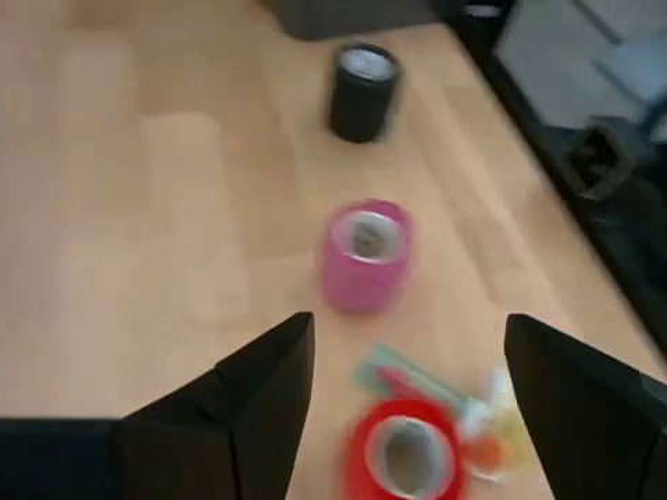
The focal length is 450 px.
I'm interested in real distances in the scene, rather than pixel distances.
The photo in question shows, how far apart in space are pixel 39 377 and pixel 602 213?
36.5 centimetres

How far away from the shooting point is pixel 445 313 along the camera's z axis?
0.277 meters

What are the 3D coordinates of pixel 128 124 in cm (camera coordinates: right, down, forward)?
(-14.4, -8.9, 32.8)

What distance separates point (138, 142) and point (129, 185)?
0.039m

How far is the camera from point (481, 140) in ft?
1.210

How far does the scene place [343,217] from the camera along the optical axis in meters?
0.238

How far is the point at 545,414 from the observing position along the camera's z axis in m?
0.084

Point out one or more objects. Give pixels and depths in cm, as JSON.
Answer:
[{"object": "red roll", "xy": [403, 447], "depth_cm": 18.5}]

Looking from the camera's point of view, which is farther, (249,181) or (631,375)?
(249,181)

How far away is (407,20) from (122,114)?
0.282m

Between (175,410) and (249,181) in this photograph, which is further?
(249,181)

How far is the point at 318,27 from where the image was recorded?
0.409 metres

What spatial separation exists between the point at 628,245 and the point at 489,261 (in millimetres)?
107

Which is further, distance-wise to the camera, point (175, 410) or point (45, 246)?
point (45, 246)

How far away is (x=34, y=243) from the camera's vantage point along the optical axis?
26.8 centimetres

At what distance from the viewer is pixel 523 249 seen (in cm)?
31.4

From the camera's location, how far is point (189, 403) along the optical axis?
6.4cm

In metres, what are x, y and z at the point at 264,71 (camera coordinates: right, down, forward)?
(-0.056, -0.149, 0.381)
